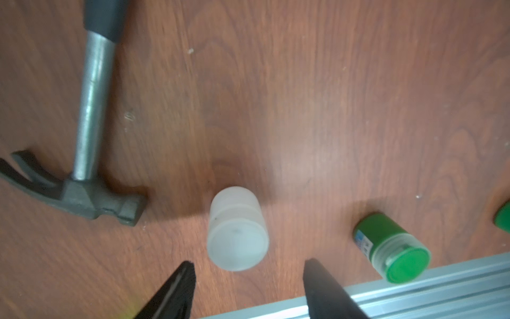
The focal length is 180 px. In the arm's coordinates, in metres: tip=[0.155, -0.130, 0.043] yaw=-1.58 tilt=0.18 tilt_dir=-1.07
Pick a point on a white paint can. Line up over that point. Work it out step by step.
White paint can: at (237, 234)
Going straight down, the gripper lands at: (251, 264)
Offset right in the image ≈ -0.007 m
Offset up in the image ≈ 0.018 m
Image right, in the arm's axes = (cos(yaw), sin(yaw)) = (cos(-1.58), sin(-1.58)) = (-0.009, -1.000)
Image up, in the arm's axes = (-sin(yaw), cos(yaw)) = (1.000, -0.009)
Move = offset right × image right + offset up × image up = -0.007 × (-0.009, -1.000) + 0.018 × (1.000, -0.009) = (0.018, 0.007) m
Target = tip + move = (0.155, -0.130) + (0.018, 0.007) = (0.173, -0.123) m
Distance to move = √(0.018² + 0.007²) = 0.019 m
Lined up already (within 0.02 m)? 0.019 < 0.02, so yes
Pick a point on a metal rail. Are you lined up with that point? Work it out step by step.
Metal rail: at (425, 292)
Going straight down, the gripper lands at: (251, 264)
Offset right in the image ≈ 0.195 m
Offset up in the image ≈ -0.111 m
Image right, in the arm's axes = (cos(yaw), sin(yaw)) = (cos(-1.58), sin(-1.58)) = (-0.009, -1.000)
Image up, in the arm's axes = (-sin(yaw), cos(yaw)) = (1.000, -0.009)
Move = offset right × image right + offset up × image up = 0.195 × (-0.009, -1.000) + (-0.111) × (1.000, -0.009) = (-0.113, -0.194) m
Target = tip + move = (0.155, -0.130) + (-0.113, -0.194) = (0.042, -0.324) m
Distance to move = √((-0.113)² + (-0.194)²) = 0.225 m
Lined up (within 0.02 m)? 0.225 ≥ 0.02, so no
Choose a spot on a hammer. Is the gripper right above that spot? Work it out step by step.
Hammer: at (91, 110)
Going straight down, the gripper lands at: (251, 264)
Offset right in the image ≈ -0.069 m
Offset up in the image ≈ 0.073 m
Image right, in the arm's axes = (cos(yaw), sin(yaw)) = (cos(-1.58), sin(-1.58)) = (-0.009, -1.000)
Image up, in the arm's axes = (-sin(yaw), cos(yaw)) = (1.000, -0.009)
Move = offset right × image right + offset up × image up = -0.069 × (-0.009, -1.000) + 0.073 × (1.000, -0.009) = (0.074, 0.068) m
Target = tip + move = (0.155, -0.130) + (0.074, 0.068) = (0.229, -0.062) m
Distance to move = √(0.074² + 0.068²) = 0.100 m
Lined up (within 0.02 m)? 0.100 ≥ 0.02, so no
